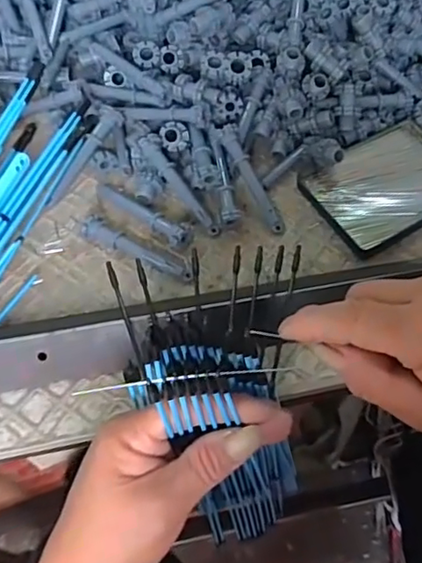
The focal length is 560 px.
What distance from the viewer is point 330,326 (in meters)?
0.245

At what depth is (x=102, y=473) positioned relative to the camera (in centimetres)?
28.3

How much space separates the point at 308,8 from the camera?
47.9cm

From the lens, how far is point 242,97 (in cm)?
46.6

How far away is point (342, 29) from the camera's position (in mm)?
487

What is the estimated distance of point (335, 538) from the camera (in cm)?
105.1

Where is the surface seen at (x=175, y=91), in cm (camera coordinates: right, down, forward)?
(-2.8, -16.2, 46.9)

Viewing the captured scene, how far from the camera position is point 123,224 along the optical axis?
46.3 cm

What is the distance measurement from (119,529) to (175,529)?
0.025 metres

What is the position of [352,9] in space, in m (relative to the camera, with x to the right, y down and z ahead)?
(0.130, -0.252, 0.478)

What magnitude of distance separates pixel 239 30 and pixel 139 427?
0.356m

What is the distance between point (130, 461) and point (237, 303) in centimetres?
13.5

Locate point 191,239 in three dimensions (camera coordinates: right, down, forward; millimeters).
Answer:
(-12, -36, 448)

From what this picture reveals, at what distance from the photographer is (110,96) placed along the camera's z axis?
1.649ft

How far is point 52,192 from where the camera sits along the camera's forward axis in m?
0.474

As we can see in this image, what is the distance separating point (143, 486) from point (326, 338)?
11.0 centimetres
